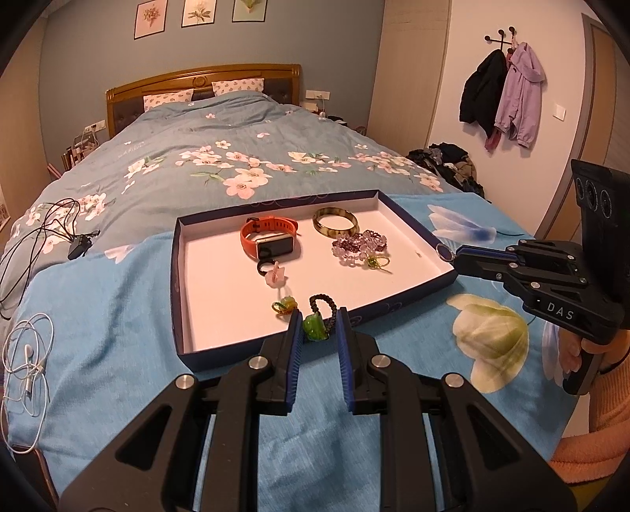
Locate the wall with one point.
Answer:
[504, 91]

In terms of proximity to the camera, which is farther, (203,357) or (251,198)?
(251,198)

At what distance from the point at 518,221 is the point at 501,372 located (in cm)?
157.5

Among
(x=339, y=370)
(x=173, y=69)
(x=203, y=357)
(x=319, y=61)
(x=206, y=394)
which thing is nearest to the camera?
(x=206, y=394)

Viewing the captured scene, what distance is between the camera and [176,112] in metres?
1.318

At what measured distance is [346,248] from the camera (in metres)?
0.286

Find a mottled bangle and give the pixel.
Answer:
(336, 221)

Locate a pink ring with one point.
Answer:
(276, 274)

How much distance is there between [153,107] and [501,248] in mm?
2196

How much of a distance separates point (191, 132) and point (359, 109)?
2044 mm

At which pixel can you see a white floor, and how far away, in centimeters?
[221, 299], 21.8 centimeters

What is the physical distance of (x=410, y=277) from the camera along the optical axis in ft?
0.881

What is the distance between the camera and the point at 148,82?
4.144 feet

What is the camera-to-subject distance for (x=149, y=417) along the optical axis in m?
0.047

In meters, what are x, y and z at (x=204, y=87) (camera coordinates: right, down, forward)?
(-0.953, -1.398, 1.515)

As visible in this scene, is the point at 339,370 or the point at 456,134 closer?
the point at 339,370

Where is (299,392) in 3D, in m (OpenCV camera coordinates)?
(-0.014, 0.104, 0.161)

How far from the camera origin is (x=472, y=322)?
0.222 meters

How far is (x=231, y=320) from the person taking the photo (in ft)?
0.663

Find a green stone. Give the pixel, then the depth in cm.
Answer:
(315, 327), 12.2 cm

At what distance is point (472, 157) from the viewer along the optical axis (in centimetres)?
142.9

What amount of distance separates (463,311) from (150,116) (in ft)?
6.679

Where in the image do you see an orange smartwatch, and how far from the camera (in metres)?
[270,238], 0.254 metres
